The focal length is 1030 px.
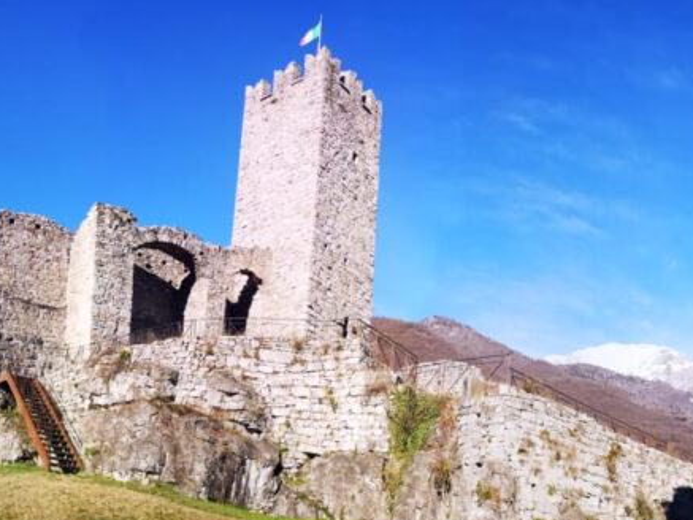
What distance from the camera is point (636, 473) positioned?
27312 mm

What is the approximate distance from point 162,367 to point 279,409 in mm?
3735

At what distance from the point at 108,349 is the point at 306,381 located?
7.83 metres

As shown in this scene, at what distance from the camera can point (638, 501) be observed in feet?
88.2

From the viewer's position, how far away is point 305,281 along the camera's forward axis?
3536 centimetres

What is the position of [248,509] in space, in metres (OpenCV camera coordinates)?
(-2.40, 6.04, 25.00)

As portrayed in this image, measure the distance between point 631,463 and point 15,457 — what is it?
16571mm

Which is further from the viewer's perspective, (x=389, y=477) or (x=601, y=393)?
(x=601, y=393)

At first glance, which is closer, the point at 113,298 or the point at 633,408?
the point at 113,298

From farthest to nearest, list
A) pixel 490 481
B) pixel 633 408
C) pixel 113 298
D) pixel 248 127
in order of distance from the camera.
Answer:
pixel 633 408 → pixel 248 127 → pixel 113 298 → pixel 490 481

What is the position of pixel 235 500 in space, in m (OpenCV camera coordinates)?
(-2.72, 5.85, 25.12)

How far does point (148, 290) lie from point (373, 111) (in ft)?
36.7

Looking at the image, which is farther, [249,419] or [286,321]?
[286,321]

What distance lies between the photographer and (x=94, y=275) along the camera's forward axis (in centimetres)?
3221

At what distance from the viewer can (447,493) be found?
2418 centimetres

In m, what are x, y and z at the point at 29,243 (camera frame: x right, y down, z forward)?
(-10.39, -0.54, 33.05)

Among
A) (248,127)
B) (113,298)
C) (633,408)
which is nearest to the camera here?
(113,298)

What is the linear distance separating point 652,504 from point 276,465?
9.59 metres

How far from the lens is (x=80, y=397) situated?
29941 millimetres

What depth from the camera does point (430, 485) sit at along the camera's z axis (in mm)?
24364

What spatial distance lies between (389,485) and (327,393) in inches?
129

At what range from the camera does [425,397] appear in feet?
86.0

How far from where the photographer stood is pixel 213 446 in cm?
2570
